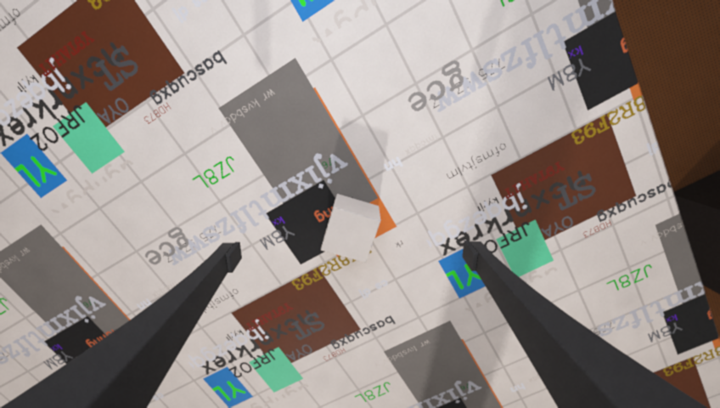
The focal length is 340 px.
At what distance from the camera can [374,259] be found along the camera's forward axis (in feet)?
0.737

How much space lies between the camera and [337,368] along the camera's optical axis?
0.252 metres

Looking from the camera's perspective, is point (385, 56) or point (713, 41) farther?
point (713, 41)

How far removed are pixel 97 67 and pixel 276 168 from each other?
11.2 cm

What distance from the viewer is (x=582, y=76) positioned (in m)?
0.189

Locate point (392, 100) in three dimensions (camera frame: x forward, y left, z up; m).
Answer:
(0.194, -0.019, 0.059)

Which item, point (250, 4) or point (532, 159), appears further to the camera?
point (532, 159)

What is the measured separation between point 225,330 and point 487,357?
0.191m

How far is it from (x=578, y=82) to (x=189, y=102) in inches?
8.73

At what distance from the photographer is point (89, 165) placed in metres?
0.207

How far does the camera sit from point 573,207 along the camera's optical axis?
0.697 ft

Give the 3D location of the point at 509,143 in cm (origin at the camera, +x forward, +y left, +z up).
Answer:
(20.1, -8.9, 3.6)

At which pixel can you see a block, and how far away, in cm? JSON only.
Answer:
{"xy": [351, 228], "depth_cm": 18.9}

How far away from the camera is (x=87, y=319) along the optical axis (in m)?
0.241

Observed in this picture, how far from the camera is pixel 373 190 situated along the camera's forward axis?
0.210 metres

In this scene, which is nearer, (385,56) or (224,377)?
(385,56)

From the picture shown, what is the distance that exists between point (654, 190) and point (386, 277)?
175 millimetres

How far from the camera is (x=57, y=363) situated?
9.95 inches
